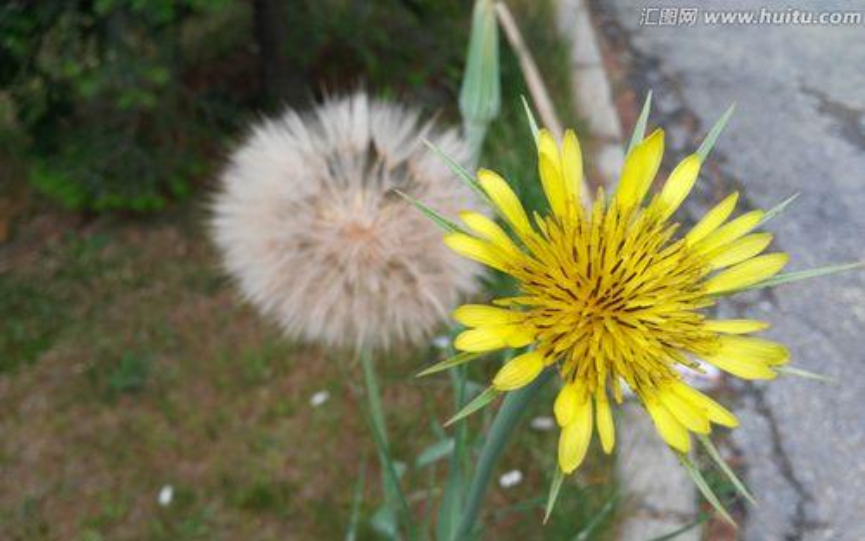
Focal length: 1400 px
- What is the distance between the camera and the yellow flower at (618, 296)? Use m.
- approximately 0.228 meters
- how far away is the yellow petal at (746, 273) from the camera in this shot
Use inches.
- approximately 8.9 inches
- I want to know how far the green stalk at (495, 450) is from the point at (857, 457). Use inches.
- approximately 2.5 inches
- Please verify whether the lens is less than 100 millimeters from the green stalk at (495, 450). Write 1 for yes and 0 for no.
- 0
